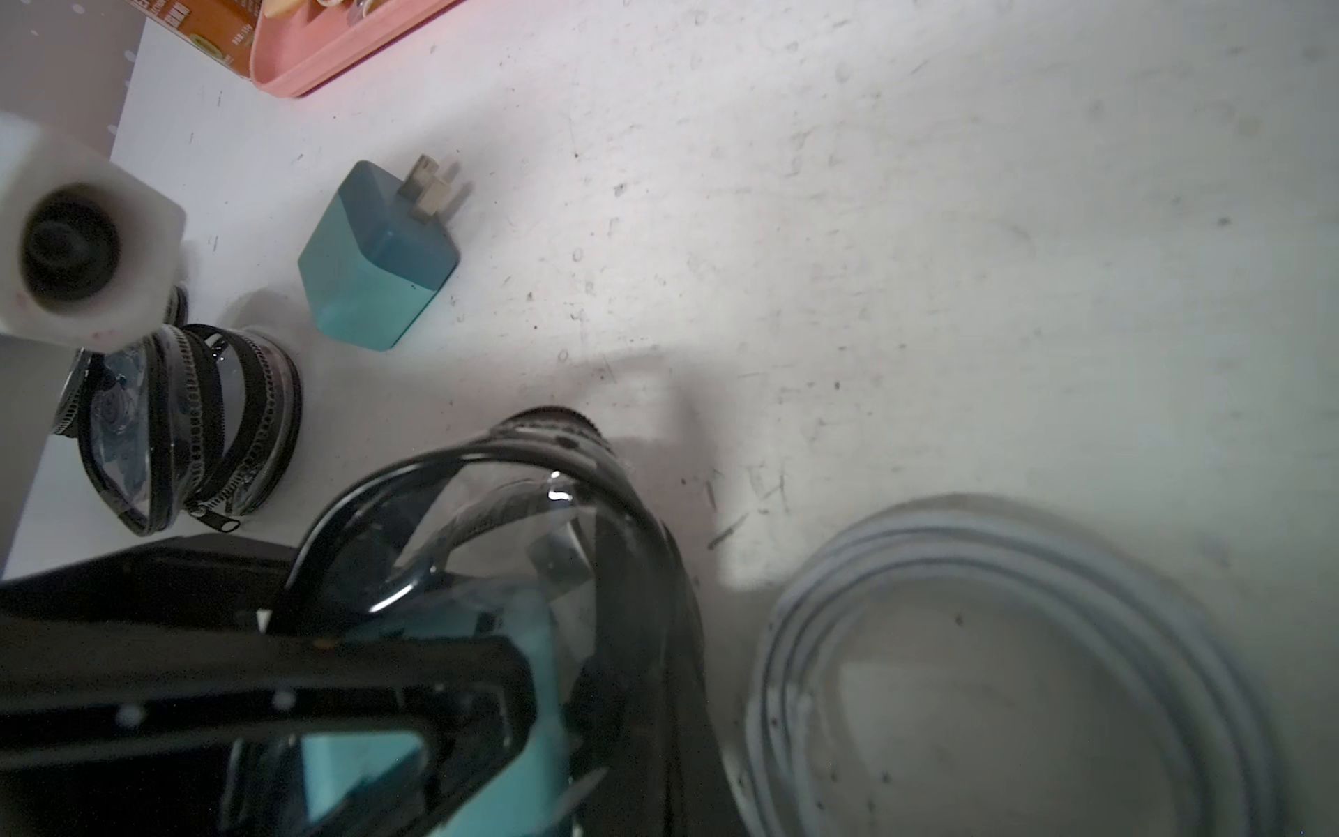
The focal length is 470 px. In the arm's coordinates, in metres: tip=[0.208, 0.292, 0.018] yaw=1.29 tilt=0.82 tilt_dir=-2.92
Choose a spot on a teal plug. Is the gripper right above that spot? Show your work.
Teal plug: pixel (379, 259)
Where the gripper would land: (689, 668)
Offset right in the image ≈ -0.094 m
Offset up in the image ≈ 0.104 m
Image right, in the arm's axes = (cos(yaw), sin(yaw)) = (cos(1.29), sin(1.29)) = (0.277, 0.961)
Image up, in the arm's axes = (-sin(yaw), cos(yaw)) = (-0.961, 0.277)
Move = offset right · image right + offset up · image up = -0.094 · (0.277, 0.961) + 0.104 · (-0.961, 0.277) = (-0.126, -0.062) m
Goal = tip + move = (0.208, 0.292) + (-0.126, -0.062) = (0.082, 0.230) m
Distance to move = √((-0.126)² + (-0.062)²) = 0.140 m
Lined up (within 0.02 m)? 0.140 ≥ 0.02, so no
